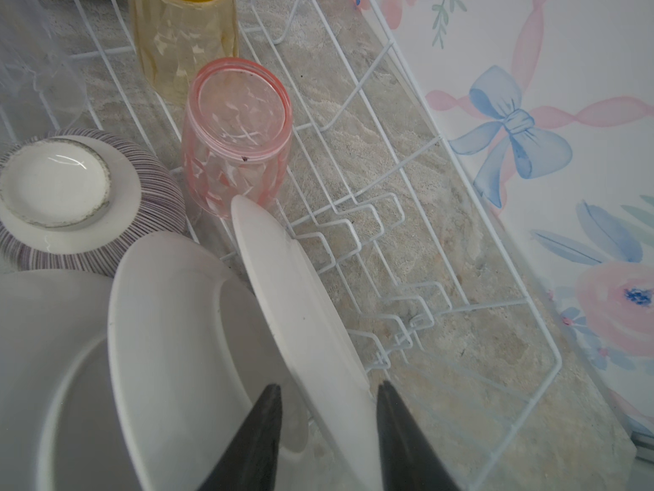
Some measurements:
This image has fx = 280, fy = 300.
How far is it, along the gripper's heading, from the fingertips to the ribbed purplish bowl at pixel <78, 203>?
9.5 centimetres
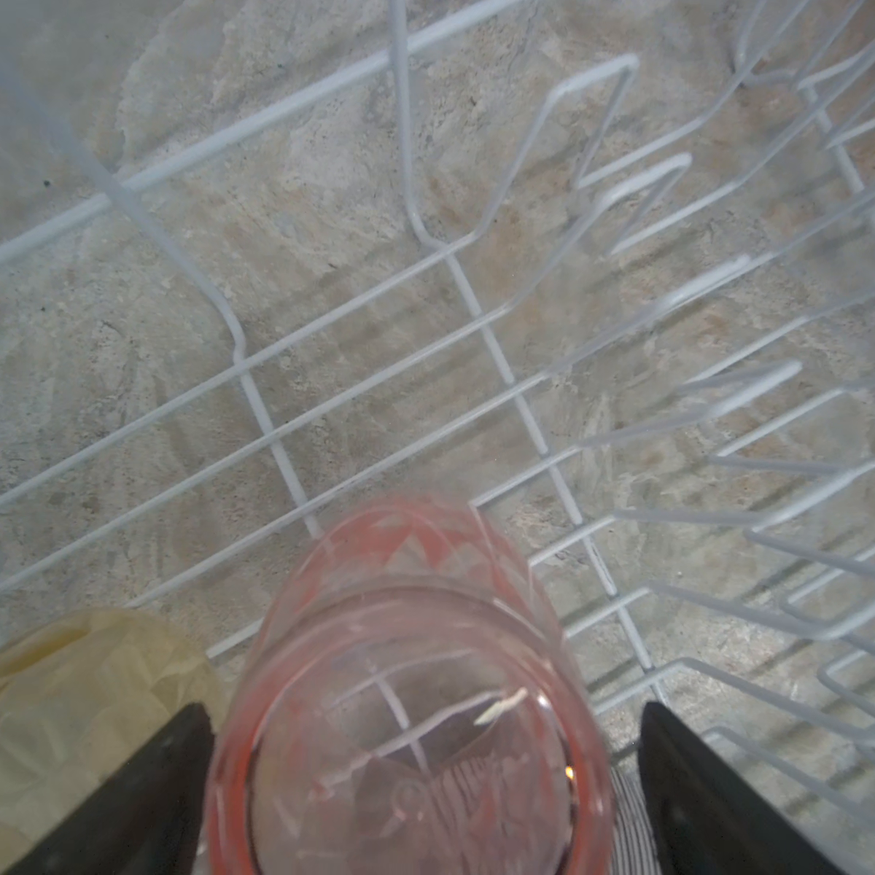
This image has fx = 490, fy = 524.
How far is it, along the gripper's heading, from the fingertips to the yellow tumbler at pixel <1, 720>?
0.9 centimetres
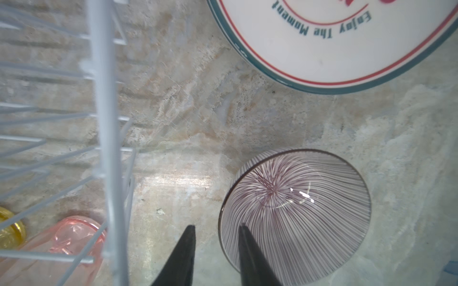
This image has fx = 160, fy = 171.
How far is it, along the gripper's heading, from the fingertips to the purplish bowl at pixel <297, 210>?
4.6 centimetres
